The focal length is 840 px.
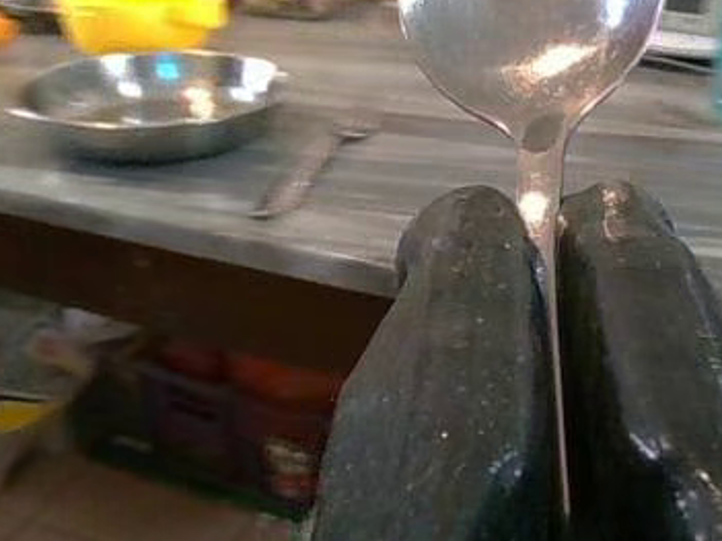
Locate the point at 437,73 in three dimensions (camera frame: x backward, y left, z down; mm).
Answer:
(-118, -11, -29)

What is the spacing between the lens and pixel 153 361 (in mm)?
1182

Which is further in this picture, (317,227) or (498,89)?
(317,227)

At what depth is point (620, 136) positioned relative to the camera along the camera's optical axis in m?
0.50

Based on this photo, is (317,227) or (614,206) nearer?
(614,206)

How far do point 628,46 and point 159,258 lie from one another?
35.1cm

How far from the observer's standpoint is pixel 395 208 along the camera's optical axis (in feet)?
1.33

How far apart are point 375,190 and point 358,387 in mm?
363

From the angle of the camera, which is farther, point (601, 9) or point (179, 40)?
point (179, 40)

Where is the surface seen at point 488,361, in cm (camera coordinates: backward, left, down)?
(-6.3, -1.0, 0.7)

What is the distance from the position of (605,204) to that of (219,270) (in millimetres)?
333

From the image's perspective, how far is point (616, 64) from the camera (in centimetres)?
10.5

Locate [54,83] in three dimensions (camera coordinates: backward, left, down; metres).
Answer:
(-0.516, 0.183, -0.114)

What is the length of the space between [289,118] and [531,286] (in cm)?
46.1

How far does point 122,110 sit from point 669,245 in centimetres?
48.8

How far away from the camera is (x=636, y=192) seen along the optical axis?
101 mm

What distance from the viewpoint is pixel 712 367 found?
0.06m

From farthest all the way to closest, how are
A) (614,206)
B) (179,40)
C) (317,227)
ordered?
1. (179,40)
2. (317,227)
3. (614,206)

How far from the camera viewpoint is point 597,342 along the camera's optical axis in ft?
0.22

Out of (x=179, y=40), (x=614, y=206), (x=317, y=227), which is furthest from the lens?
(x=179, y=40)

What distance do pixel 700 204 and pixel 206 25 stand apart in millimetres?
358

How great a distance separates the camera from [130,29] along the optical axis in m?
0.57

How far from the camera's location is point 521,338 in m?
0.07
